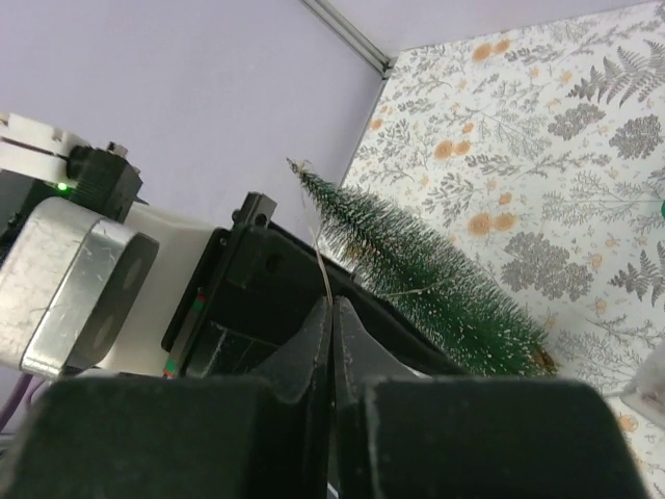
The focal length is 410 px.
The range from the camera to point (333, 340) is 0.101 metres.
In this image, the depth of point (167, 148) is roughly 0.780 metres.
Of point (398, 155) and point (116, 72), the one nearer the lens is point (116, 72).
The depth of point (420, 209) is 0.752 metres.
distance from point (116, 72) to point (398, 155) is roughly 0.541 metres
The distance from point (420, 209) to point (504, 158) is 0.168 metres.
